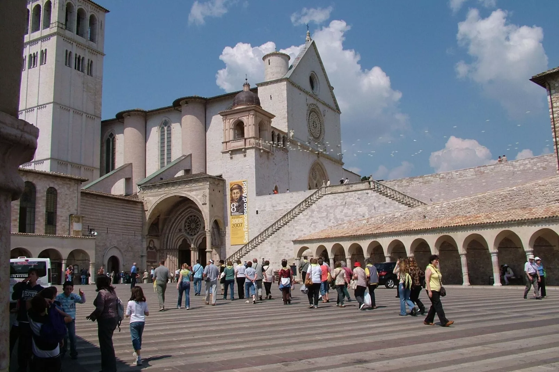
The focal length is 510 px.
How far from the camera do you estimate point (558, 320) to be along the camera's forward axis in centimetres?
980

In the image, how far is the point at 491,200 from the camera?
78.2ft

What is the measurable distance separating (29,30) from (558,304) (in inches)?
1910

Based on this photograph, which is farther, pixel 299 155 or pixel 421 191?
pixel 299 155

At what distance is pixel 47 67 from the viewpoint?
44469 millimetres

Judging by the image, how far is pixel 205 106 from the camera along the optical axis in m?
44.0

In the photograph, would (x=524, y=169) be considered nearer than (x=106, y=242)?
Yes

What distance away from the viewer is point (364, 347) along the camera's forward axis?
25.0 ft

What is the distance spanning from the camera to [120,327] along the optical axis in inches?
447

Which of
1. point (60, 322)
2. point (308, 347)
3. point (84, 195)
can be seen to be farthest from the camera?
point (84, 195)

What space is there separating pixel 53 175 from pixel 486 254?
83.1 ft

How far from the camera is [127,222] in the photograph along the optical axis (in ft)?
123

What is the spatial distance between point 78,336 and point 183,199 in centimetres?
2951

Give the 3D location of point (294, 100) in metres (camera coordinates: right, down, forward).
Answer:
(1.20, -6.97, 41.06)

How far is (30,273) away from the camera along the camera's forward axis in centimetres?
736

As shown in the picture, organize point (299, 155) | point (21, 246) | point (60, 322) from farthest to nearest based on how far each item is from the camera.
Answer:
point (299, 155)
point (21, 246)
point (60, 322)

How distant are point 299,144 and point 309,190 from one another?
7.28 metres

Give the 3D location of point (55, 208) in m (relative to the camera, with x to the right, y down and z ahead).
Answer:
(-13.87, 1.39, 31.36)

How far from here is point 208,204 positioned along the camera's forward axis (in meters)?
35.5

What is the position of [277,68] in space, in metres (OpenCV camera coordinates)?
(-0.16, -9.53, 41.00)

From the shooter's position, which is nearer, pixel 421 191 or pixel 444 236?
pixel 444 236

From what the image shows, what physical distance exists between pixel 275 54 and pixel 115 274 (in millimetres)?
21031

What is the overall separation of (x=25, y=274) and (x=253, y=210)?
20304mm
